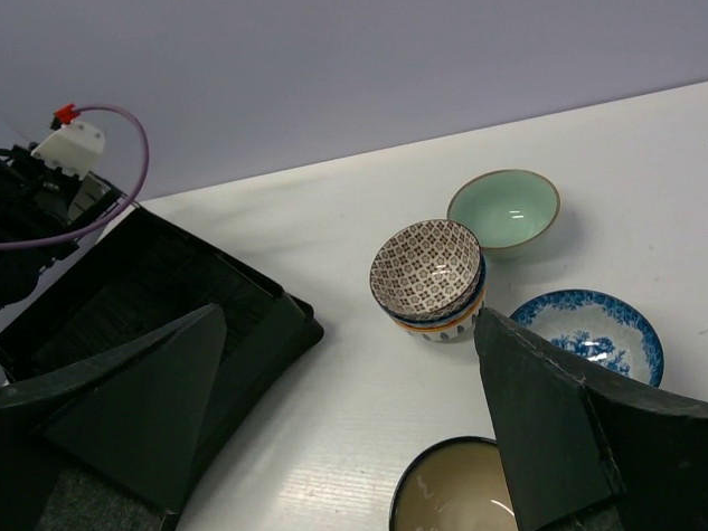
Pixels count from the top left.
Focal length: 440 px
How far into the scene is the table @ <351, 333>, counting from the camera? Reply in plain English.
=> Around 20.9 inches.
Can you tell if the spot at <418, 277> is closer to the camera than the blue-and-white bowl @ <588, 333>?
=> nope
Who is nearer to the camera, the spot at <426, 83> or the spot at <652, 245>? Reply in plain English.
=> The nearer one is the spot at <652, 245>.
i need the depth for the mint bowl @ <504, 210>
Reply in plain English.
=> Its depth is about 20.2 inches.
